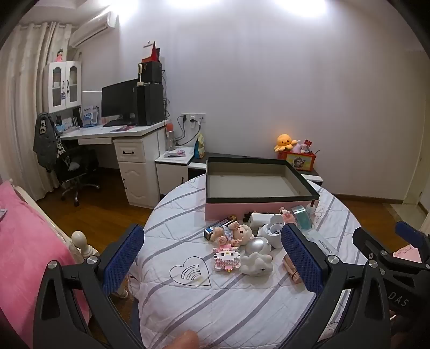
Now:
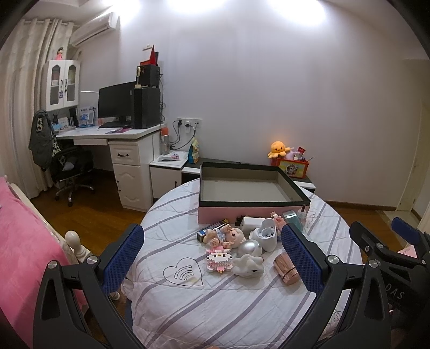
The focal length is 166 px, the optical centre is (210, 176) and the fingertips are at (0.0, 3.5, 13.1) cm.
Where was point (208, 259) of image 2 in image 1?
[215, 257]
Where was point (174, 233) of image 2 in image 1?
[180, 231]
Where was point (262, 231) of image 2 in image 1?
[271, 227]
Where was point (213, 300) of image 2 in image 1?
[220, 301]
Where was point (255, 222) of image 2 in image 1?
[264, 218]
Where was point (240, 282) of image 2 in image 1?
[248, 281]
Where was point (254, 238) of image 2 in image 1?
[263, 235]
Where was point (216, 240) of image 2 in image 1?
[223, 237]
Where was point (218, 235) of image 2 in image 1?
[225, 232]
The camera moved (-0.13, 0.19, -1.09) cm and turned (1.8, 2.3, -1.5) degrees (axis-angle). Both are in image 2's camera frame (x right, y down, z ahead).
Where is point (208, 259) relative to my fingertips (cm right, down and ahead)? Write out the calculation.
Same point in image 1: (215, 257)
Lens distortion: small
With the camera's turn undone = (215, 257) rotated by (-1.8, -2.3, 1.5) degrees = (206, 264)
Shift in y = 264 - 259 = 5 px, too small to triangulate
Estimated depth ≈ 25.5 cm
Right of the camera ≈ -0.4 cm
Down from the camera ≈ 13.9 cm
From the fingertips = (right, down, depth) - fingertips = (-0.4, 13.9, 25.5) - (0.0, 3.5, 13.1) = (-0.4, 10.4, 12.4) cm
If I closed now, would that point be between the fingertips? no
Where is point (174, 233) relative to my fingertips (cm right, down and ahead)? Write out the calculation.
Same point in image 1: (180, 231)
Lens distortion: small
With the camera's turn undone = (180, 231) rotated by (-1.8, -2.3, 1.5) degrees = (171, 236)
Shift in x = 171 - 174 = -3 px, too small to triangulate
Estimated depth ≈ 32.6 cm
Right of the camera ≈ -7.7 cm
Down from the camera ≈ 11.8 cm
From the fingertips = (right, down, depth) - fingertips = (-7.7, 11.8, 32.6) - (0.0, 3.5, 13.1) = (-7.7, 8.3, 19.5) cm
If I closed now, would that point be between the fingertips? no
